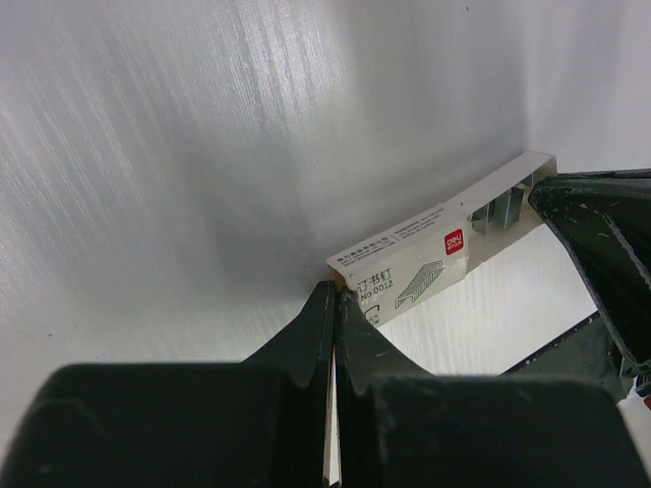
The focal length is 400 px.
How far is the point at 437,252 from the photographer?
14.4 centimetres

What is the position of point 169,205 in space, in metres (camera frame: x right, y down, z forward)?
(-0.046, -0.011, 0.113)

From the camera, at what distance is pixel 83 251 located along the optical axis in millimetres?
108

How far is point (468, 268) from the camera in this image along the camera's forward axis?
6.17 inches

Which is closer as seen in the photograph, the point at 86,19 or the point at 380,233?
the point at 86,19

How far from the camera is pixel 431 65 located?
0.134 meters

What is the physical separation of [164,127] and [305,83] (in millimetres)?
42

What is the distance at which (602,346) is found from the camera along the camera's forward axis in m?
0.272

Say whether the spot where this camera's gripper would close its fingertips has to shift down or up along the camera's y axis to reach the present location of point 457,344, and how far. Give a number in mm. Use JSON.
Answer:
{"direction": "down", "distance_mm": 31}

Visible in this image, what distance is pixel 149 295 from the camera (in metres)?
0.120

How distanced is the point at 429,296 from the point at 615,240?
68 mm

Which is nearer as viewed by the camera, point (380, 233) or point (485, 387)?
point (485, 387)

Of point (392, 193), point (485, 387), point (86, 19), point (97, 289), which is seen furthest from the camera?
point (392, 193)

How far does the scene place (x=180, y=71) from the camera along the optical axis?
0.102 meters

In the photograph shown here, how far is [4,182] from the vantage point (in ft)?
0.310

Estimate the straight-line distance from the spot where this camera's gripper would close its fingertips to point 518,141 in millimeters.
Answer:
101

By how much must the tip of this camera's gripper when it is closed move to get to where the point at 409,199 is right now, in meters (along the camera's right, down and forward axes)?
(0.029, -0.036, 0.002)

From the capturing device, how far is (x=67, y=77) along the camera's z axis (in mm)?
92

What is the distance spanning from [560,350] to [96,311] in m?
0.259

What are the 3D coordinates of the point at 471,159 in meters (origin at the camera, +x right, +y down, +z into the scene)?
(0.056, -0.034, 0.157)

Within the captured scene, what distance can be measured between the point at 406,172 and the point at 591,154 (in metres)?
0.110

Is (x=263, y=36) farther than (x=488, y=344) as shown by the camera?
No

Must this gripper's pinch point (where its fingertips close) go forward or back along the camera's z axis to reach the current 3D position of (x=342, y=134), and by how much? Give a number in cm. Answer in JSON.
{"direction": "back", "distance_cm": 2.0}

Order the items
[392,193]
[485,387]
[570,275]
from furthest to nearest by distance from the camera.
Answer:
1. [570,275]
2. [392,193]
3. [485,387]

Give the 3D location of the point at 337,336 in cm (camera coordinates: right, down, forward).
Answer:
(0.2, 2.2, 9.6)

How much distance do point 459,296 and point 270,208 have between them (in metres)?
0.106

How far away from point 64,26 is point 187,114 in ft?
0.103
